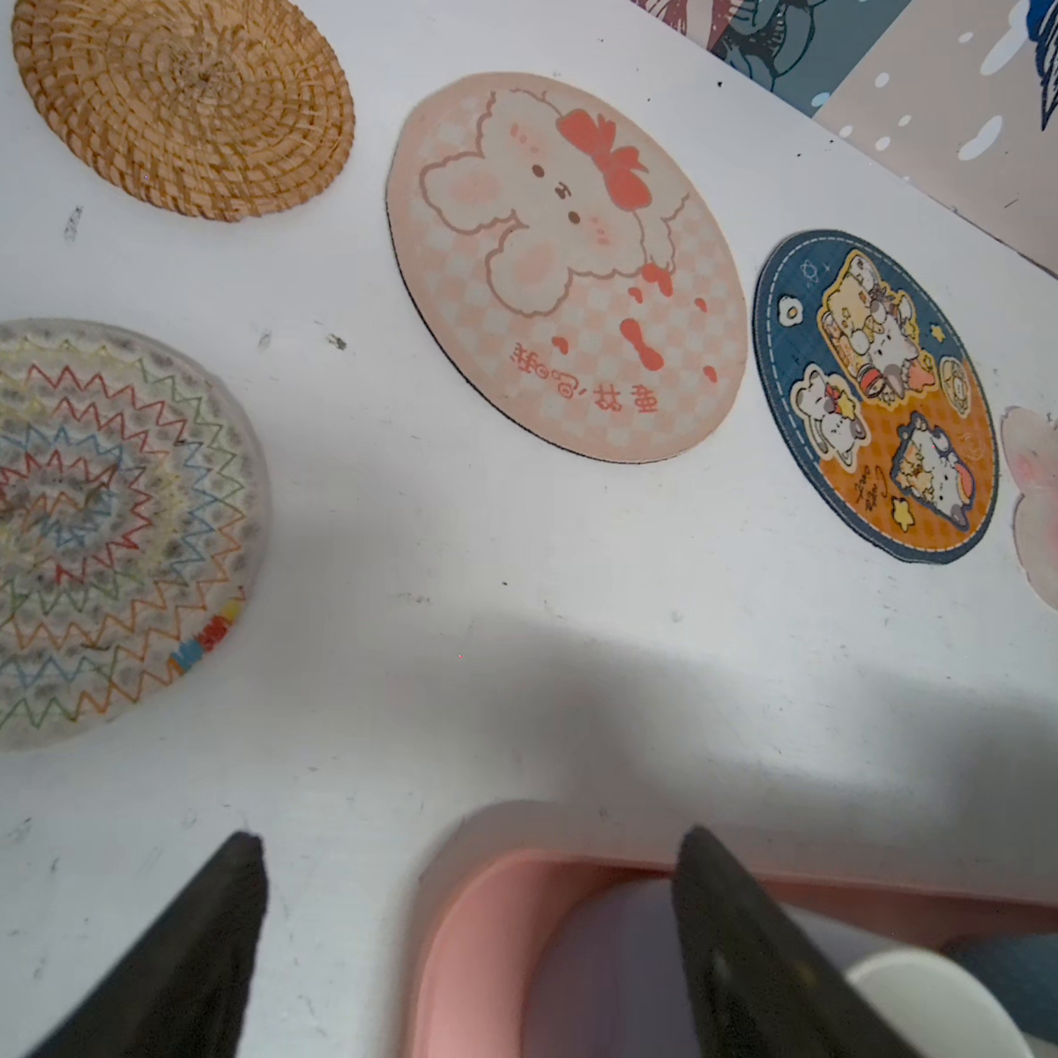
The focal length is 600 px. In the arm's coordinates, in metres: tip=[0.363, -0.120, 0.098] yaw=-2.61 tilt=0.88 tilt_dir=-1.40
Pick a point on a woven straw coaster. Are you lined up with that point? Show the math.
Woven straw coaster: pixel (26, 497)
Where the gripper would land if lowered vertically: (349, 803)
Gap right in the picture ≈ -0.090 m
Gap up in the picture ≈ 0.072 m
Picture right, in the arm's axes = (cos(yaw), sin(yaw)) = (cos(-2.61), sin(-2.61)) = (-0.862, -0.507)
Picture up, in the arm's axes = (-sin(yaw), cos(yaw)) = (0.507, -0.862)
Move = gap right × picture right + gap up × picture up = -0.090 × (-0.862, -0.507) + 0.072 × (0.507, -0.862) = (0.114, -0.016) m
Goal = tip + move = (0.363, -0.120) + (0.114, -0.016) = (0.477, -0.136) m
Distance to move = √(0.114² + (-0.016)²) = 0.115 m
Lined up (within 0.02 m)? 0.115 ≥ 0.02, so no
